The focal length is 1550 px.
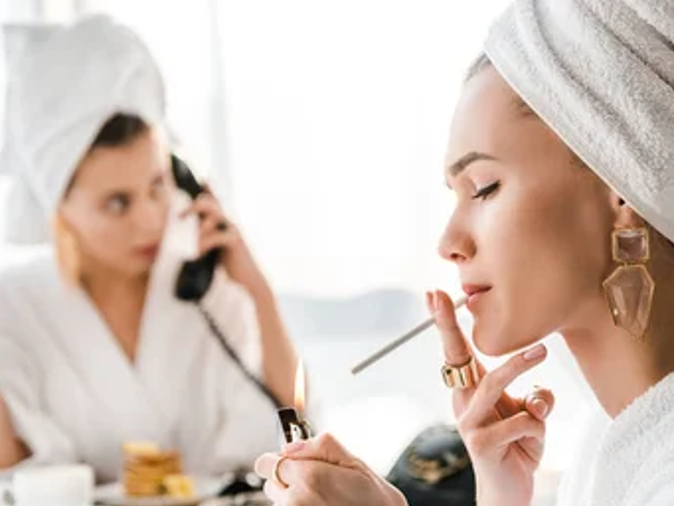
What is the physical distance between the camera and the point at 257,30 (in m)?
2.98

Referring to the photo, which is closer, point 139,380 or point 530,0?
point 530,0

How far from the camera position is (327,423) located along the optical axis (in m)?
3.06

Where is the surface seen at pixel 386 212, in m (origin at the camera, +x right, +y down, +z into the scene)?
(0.10, -0.08, 3.08)

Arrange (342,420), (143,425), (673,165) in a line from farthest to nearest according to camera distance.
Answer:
(342,420)
(143,425)
(673,165)

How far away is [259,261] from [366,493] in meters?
1.82

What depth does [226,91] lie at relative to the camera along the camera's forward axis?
2.98 metres

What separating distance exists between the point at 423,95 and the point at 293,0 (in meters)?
0.32

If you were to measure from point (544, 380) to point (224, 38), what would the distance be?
3.16 feet

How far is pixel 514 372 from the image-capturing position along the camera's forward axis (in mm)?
1274

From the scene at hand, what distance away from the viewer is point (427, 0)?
3025mm

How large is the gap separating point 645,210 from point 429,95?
1872 millimetres

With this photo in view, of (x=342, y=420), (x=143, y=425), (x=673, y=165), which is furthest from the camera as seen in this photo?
(x=342, y=420)

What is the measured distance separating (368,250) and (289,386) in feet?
1.74

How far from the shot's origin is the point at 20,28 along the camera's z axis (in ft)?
9.09

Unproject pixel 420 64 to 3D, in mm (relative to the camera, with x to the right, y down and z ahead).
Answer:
(163, -369, 3041)

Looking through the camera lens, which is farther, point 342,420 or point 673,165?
point 342,420

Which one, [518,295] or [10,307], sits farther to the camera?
[10,307]

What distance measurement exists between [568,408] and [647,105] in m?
2.06

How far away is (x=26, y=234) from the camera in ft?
9.11

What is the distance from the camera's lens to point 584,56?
47.9 inches

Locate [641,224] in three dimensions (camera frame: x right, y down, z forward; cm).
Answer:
(24, -2, 123)

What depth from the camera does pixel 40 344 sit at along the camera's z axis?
8.66 feet
